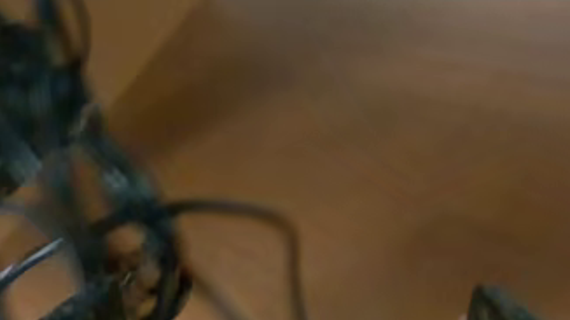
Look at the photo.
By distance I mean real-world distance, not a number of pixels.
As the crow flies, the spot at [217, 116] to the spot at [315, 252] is 33 centimeters.
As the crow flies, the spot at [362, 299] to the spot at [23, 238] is 71 centimeters.
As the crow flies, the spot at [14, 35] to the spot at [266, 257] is 36 centimeters.
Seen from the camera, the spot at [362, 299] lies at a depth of 50 centimeters.
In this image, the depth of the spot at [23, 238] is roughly 99 centimeters.
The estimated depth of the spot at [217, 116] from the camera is 83 centimeters.
